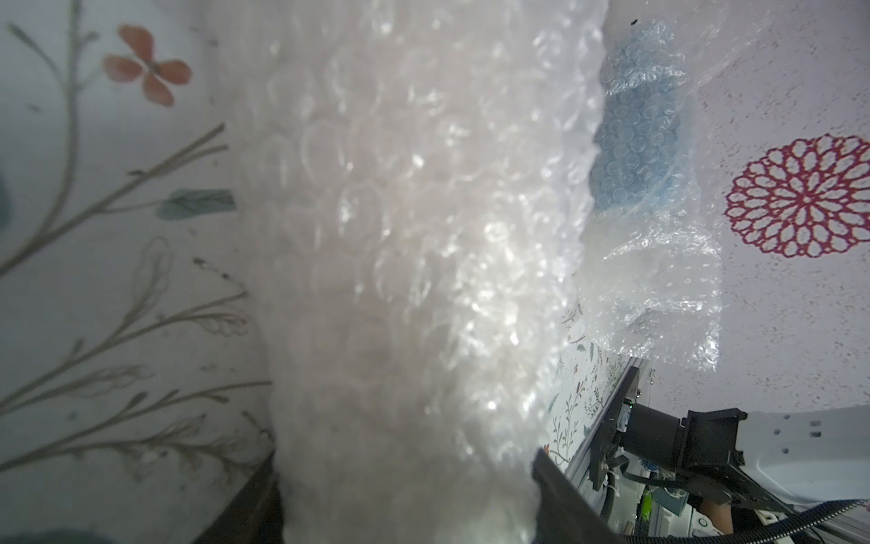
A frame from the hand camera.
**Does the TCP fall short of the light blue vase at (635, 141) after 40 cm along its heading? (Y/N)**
N.

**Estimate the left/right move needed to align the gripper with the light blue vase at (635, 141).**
Right by 15.4 cm.

